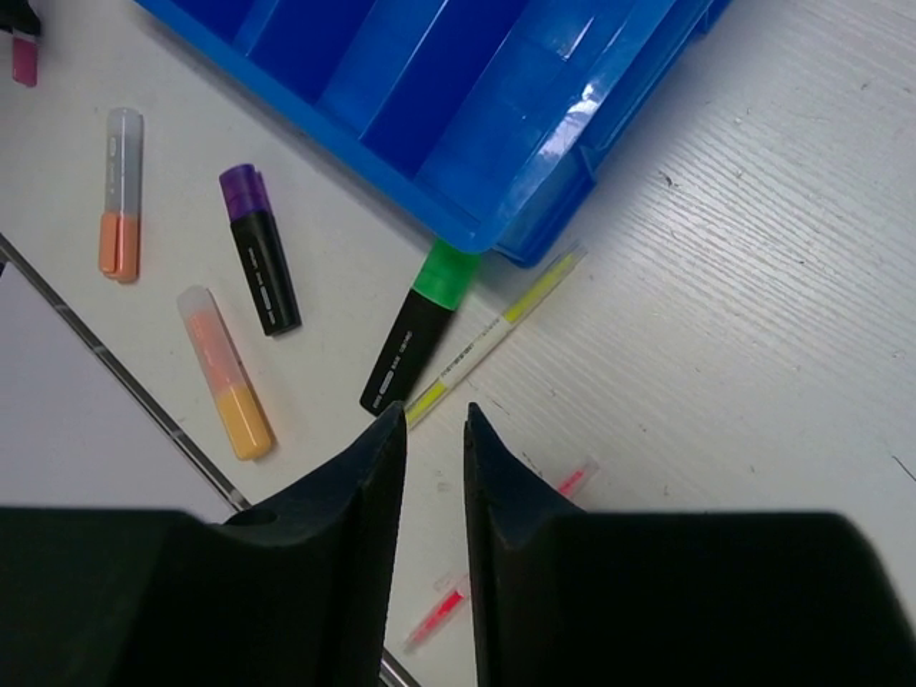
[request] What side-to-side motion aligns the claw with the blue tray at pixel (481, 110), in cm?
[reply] 1.7 cm to the right
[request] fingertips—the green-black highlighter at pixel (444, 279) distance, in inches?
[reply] 6.0 in
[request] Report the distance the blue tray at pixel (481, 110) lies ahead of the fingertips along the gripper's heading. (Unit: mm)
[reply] 200 mm
